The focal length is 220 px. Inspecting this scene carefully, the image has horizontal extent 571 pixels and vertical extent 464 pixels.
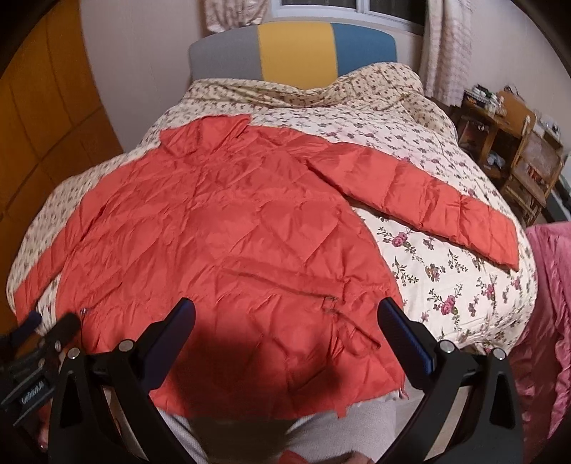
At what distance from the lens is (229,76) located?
0.881 metres

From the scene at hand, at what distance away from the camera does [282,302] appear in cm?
25.2

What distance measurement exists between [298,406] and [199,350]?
119mm

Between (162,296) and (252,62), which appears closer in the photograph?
(162,296)

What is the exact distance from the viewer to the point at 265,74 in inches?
34.62

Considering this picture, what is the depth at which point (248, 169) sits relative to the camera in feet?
1.297

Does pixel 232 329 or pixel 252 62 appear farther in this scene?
pixel 252 62

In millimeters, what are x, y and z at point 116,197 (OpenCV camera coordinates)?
(-355, -90, 360)

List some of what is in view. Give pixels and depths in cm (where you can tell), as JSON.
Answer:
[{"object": "floral bedspread", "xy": [446, 278], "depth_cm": 25.1}, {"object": "pink cloth", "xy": [549, 303]}]

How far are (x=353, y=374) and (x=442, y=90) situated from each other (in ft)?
5.348

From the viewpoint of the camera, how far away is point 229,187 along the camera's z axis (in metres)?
0.362

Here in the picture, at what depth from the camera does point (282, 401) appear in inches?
6.70

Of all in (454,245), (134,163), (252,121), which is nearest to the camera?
(454,245)

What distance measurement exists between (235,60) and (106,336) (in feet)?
4.003

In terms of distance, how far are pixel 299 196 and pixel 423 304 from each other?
0.248 m

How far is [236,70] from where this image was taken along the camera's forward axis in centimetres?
86.4

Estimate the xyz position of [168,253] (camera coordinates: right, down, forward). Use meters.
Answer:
(-0.160, 0.020, 0.274)

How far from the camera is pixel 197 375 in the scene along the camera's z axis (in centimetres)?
18.5
